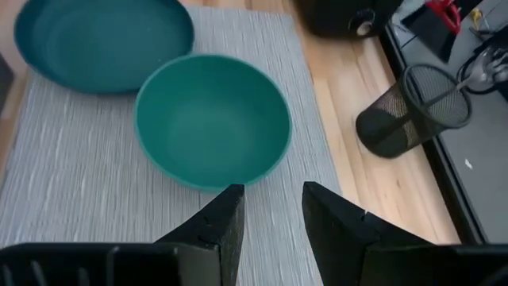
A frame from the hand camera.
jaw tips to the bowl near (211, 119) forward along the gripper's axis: 8 inches
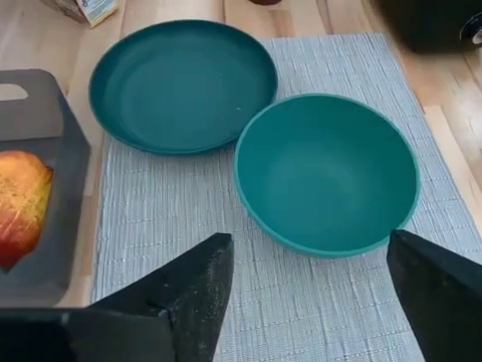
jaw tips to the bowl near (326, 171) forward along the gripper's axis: 8 inches
